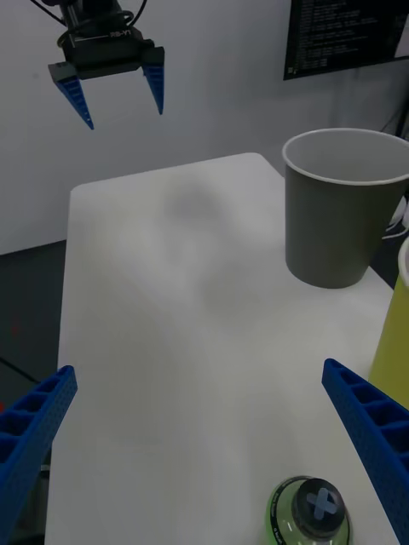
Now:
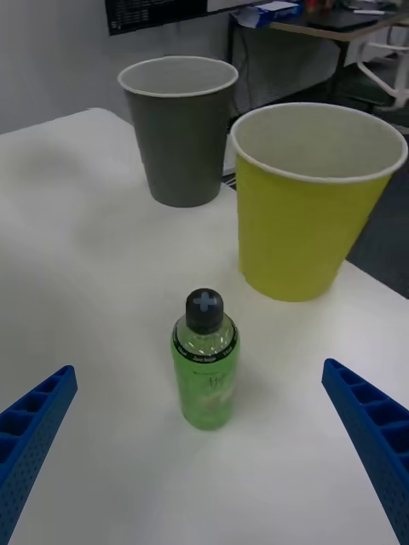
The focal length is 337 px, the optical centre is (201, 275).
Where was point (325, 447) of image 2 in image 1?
out of view
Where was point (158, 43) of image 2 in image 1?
[329, 87]
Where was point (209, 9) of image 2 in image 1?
[396, 55]
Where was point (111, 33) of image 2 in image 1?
[285, 77]
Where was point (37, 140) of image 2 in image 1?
[191, 180]
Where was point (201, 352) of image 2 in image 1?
out of view
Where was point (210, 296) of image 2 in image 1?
[330, 499]
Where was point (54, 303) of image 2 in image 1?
[164, 361]
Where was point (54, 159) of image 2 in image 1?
[202, 203]
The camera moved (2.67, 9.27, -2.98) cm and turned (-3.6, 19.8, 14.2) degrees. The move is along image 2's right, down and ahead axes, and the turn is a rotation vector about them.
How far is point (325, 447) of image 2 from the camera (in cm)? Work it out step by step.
Same point in image 1: out of view, so can't triangulate
Estimated depth: about 37.4 cm
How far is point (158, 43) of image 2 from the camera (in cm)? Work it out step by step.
Same point in image 1: (329, 87)
Lens distortion: small
Corrected for the turn = (329, 87) rotated by (3.6, -19.8, -14.2) degrees = (159, 56)
Parallax in y = 56 - 43 = 13 px
Pixels from centre = 56 - 275 = -219 px
Depth = (focal length * move down - pixels from centre * move ahead) / parallax = (337 * 9.27 - (-219) * (-2.98)) / 13 = (3123.99 - 652.62) / 13 = 2471.37 / 13 = 190.1 cm
